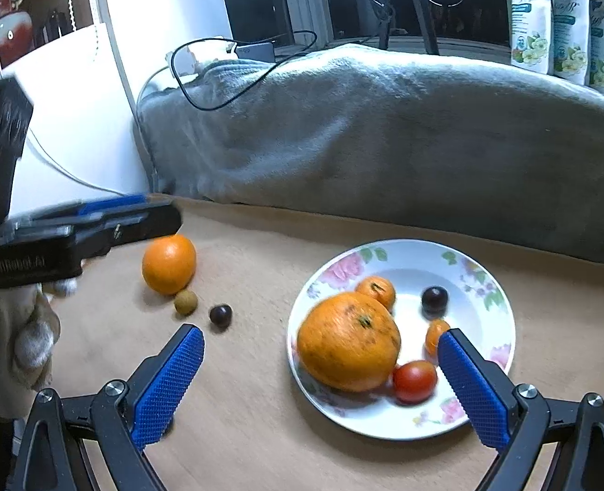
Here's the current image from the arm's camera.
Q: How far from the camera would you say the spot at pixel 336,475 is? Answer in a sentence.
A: Relative to the camera, the spot at pixel 336,475 sits at a depth of 14.4 cm.
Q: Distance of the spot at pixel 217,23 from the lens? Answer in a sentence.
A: The picture puts the spot at pixel 217,23 at a depth of 48.8 cm.
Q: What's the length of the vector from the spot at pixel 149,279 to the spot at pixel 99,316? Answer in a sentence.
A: The distance of the spot at pixel 149,279 from the spot at pixel 99,316 is about 11.6 cm.
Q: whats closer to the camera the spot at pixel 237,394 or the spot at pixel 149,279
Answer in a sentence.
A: Of the spot at pixel 237,394 and the spot at pixel 149,279, the one in front from the camera's view is the spot at pixel 237,394.
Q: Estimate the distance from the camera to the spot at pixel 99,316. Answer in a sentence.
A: The distance from the camera to the spot at pixel 99,316 is 30.3 cm.
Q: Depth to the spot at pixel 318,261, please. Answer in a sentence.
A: From the lens, the spot at pixel 318,261 is about 30.2 cm away.
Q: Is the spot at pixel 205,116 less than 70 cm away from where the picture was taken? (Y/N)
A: Y
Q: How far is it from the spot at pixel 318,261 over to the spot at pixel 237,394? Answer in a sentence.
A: The spot at pixel 237,394 lies at a distance from the spot at pixel 318,261 of about 15.8 cm.
